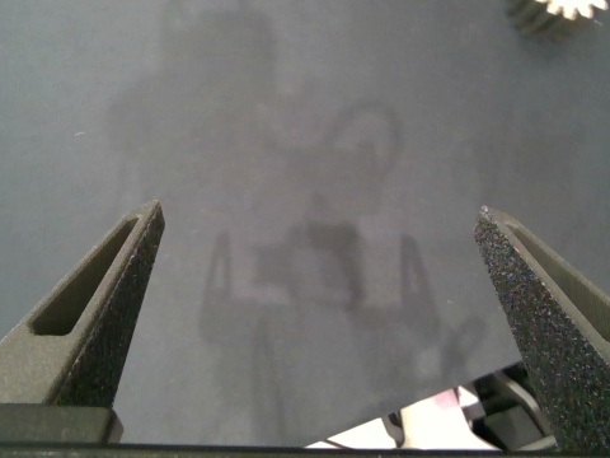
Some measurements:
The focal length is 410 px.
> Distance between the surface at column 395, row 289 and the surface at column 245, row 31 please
Estimated: 16.7 cm.
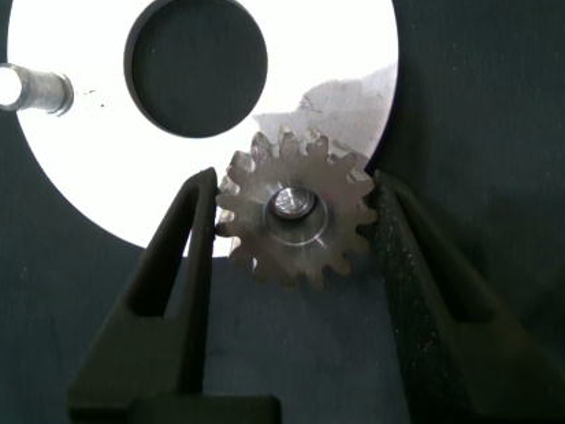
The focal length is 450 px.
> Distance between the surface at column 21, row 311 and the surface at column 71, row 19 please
Estimated: 11.7 cm.
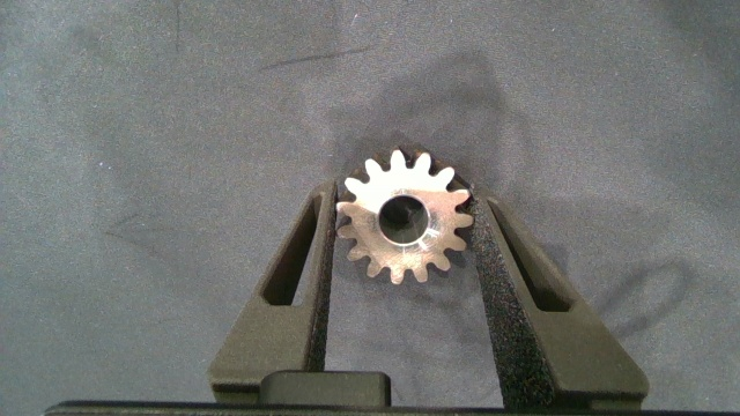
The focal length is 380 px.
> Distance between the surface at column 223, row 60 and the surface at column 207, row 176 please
Estimated: 4.1 cm.
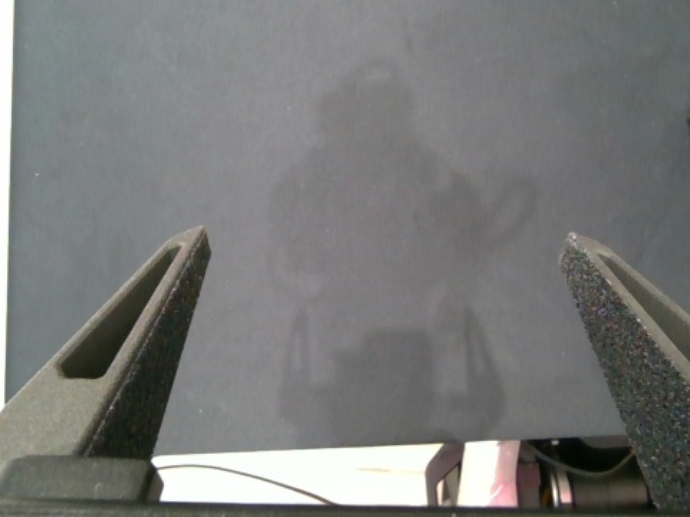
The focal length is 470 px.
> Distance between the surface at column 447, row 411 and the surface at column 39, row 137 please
Estimated: 32.7 cm.
